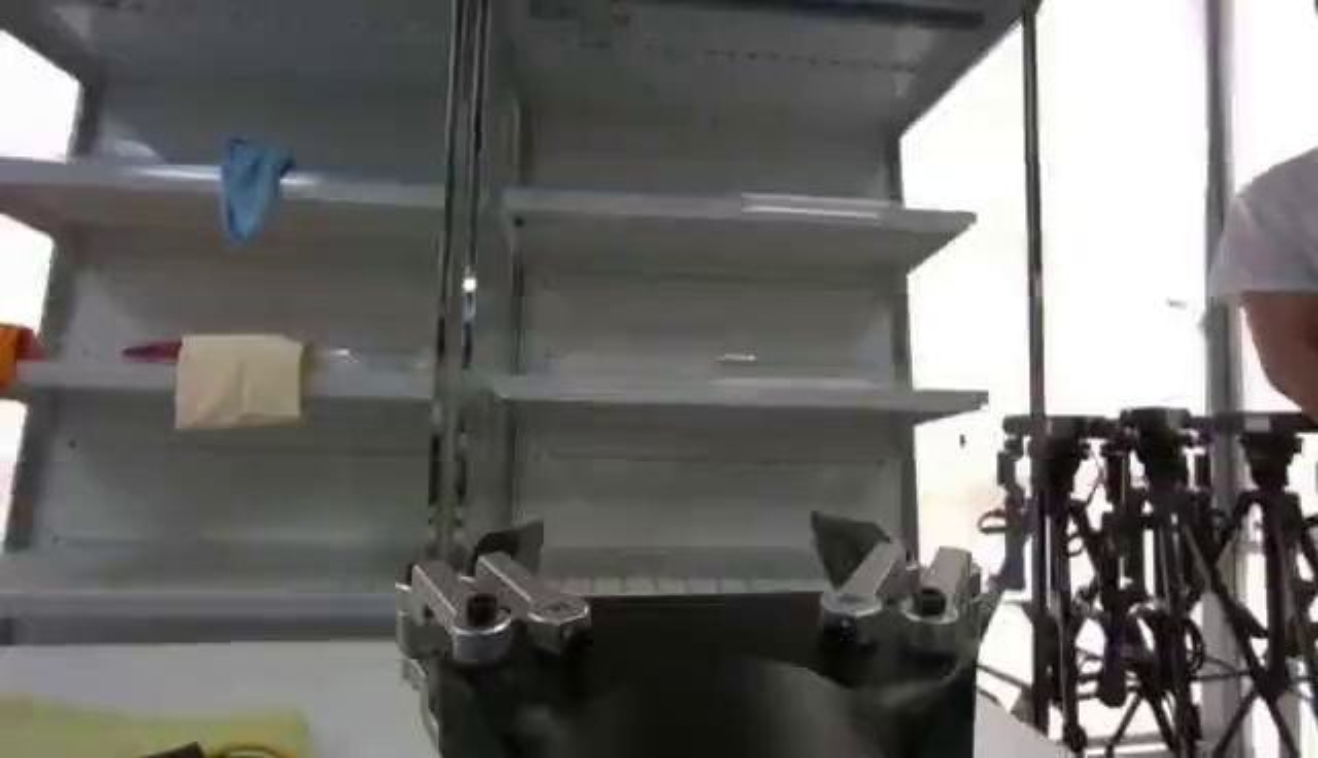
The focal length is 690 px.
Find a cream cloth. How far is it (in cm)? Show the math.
Position in the image: (237, 380)
Opposite edges: (176, 382), (301, 382)
Apparent size = 301 - 176 = 125 px
Actual size ≈ 19.7 cm
Distance from the camera = focal length × actual size / apparent size = 690 × 19.7 / 125 = 108.7 cm
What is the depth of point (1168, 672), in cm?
134.5
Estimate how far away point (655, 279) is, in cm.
160.9
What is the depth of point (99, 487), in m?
1.42
